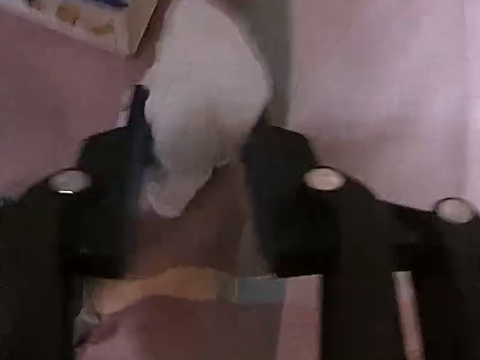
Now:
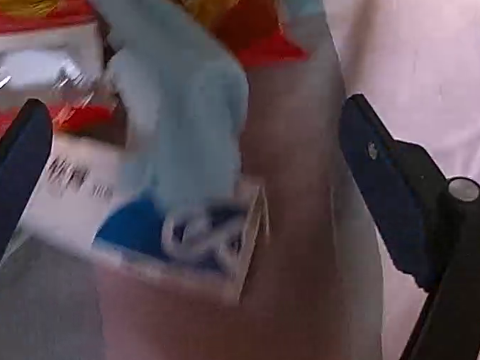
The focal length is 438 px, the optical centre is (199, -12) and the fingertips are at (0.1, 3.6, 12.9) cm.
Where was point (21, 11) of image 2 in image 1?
out of view
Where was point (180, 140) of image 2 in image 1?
out of view
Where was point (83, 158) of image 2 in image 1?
out of view
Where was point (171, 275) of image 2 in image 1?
[68, 14]
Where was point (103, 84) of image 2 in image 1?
out of view
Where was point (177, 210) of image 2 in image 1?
out of view
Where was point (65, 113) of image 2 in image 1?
out of view
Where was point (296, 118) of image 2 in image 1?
out of view
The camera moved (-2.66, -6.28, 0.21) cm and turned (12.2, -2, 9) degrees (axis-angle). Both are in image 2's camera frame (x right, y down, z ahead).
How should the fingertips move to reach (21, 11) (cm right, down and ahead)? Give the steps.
In image 1: out of view, so can't triangulate
Estimated depth ≈ 16.3 cm
Right of the camera ≈ -7.0 cm
Down from the camera ≈ 0.9 cm
From the fingertips = (right, down, depth) - fingertips = (-7.0, 0.9, 16.3) - (0.1, 3.6, 12.9) = (-7.1, -2.7, 3.4) cm
Between the fingers? no
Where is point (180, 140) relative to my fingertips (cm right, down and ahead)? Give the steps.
In image 1: out of view, so can't triangulate
Estimated depth ≈ 13.2 cm
Right of the camera ≈ -0.6 cm
Down from the camera ≈ 4.8 cm
From the fingertips = (right, down, depth) - fingertips = (-0.6, 4.8, 13.2) - (0.1, 3.6, 12.9) = (-0.7, 1.2, 0.3) cm
Between the fingers? maybe
